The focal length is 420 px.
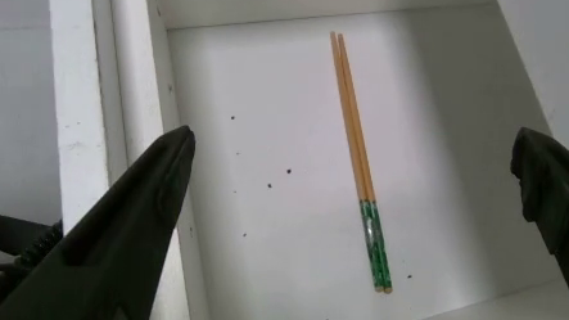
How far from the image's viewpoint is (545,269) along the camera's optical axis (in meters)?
0.33

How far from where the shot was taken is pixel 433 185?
0.34m

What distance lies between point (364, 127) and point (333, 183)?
0.06 meters

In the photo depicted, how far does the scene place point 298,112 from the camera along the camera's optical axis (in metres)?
0.36

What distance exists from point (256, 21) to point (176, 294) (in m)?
0.27

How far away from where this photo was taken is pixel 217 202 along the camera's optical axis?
1.109 feet

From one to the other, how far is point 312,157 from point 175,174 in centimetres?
24.5

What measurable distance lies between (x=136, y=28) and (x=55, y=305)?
7.03 inches

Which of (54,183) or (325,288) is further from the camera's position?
(54,183)

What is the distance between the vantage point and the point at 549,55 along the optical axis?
0.19 meters

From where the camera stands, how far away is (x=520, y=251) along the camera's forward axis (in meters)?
0.33

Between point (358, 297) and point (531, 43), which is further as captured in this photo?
point (358, 297)

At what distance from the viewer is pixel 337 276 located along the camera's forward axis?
31.8cm

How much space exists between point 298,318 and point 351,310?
0.04 meters

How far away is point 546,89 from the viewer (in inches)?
7.44

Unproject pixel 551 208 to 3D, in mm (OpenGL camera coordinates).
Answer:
(65, -12, -95)

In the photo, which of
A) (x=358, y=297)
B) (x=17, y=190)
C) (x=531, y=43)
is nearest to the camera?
(x=531, y=43)

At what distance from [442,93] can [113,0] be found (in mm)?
275

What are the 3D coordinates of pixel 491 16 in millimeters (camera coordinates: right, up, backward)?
(205, 143, -392)

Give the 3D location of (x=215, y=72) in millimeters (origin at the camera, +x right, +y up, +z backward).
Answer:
(-59, 75, -367)

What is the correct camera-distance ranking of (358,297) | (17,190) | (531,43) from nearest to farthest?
1. (531,43)
2. (358,297)
3. (17,190)

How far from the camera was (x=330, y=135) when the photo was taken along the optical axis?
35.2 cm
